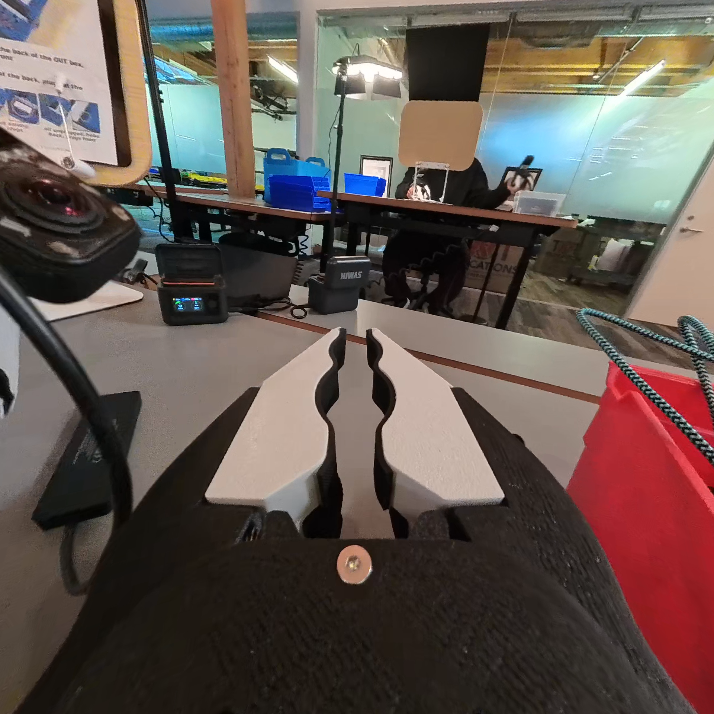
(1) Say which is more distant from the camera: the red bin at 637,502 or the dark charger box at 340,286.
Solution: the dark charger box
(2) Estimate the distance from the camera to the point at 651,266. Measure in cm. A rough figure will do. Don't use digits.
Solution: two hundred ninety-three centimetres
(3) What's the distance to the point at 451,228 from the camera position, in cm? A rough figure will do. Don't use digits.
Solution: one hundred forty-two centimetres
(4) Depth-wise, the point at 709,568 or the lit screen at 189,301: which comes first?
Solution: the point at 709,568
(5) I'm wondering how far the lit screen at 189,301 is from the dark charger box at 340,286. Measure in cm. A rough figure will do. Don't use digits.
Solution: twenty centimetres
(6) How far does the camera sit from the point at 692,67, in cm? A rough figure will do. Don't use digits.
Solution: two hundred forty-three centimetres
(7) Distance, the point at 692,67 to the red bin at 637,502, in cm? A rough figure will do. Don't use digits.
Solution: four hundred twenty-three centimetres
